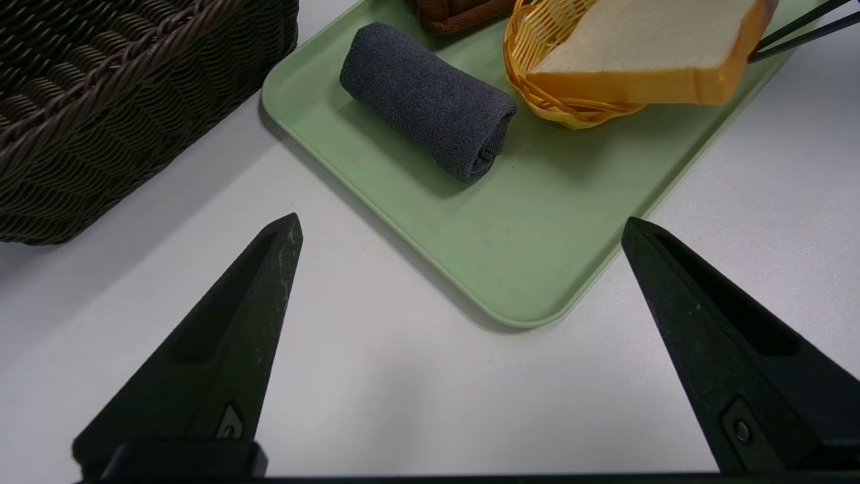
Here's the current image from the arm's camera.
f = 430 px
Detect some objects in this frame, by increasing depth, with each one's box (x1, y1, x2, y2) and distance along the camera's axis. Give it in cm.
1. dark brown wicker basket: [0, 0, 298, 245], 21.0 cm
2. bread slice: [527, 0, 778, 104], 23.4 cm
3. dark gray rolled towel: [340, 23, 516, 184], 25.2 cm
4. green tray: [262, 0, 785, 327], 27.3 cm
5. yellow wicker basket: [504, 0, 646, 130], 27.7 cm

